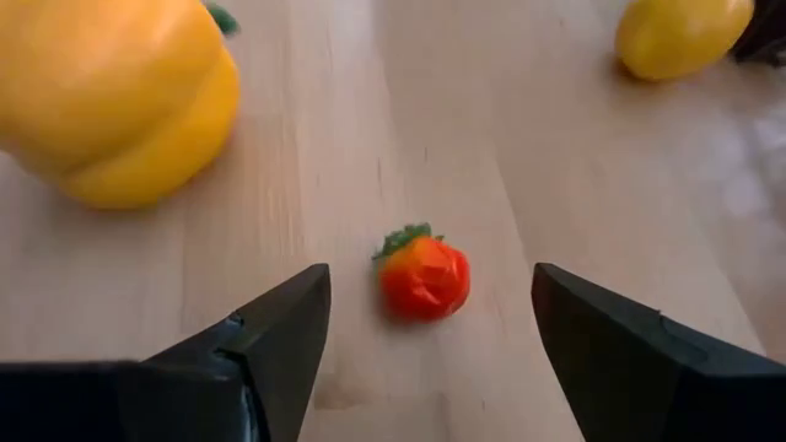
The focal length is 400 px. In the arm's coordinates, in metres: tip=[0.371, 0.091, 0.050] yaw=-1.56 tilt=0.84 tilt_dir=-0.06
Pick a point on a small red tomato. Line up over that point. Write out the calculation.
Small red tomato: pixel (424, 276)
Spot straight below the gripper: (417, 314)
Gap right in the picture ≈ 0.001 m
Gap up in the picture ≈ 0.011 m
Picture right, in the arm's axes = (cos(yaw), sin(yaw)) = (cos(-1.56), sin(-1.56)) = (0.011, -1.000)
Picture up, in the arm's axes = (-sin(yaw), cos(yaw)) = (1.000, 0.011)
Move = gap right * picture right + gap up * picture up = 0.001 * (0.011, -1.000) + 0.011 * (1.000, 0.011) = (0.011, -0.001) m
New position = tip + move = (0.371, 0.091) + (0.011, -0.001) = (0.382, 0.090) m
Length of the move = sqrt(0.011^2 + (-0.001)^2) = 0.011 m
Lined up already (within 0.02 m)? 0.011 < 0.02, so yes
